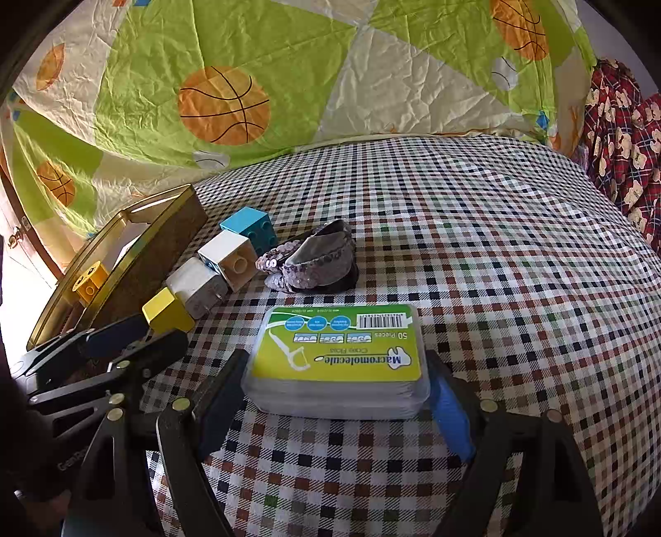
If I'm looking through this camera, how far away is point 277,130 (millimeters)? 349 millimeters
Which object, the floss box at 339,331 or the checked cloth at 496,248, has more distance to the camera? the checked cloth
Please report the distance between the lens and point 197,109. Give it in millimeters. 295 millimeters
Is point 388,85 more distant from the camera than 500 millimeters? nope
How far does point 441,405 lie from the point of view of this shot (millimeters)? 82 millimeters
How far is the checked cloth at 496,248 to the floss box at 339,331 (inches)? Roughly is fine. 6 inches
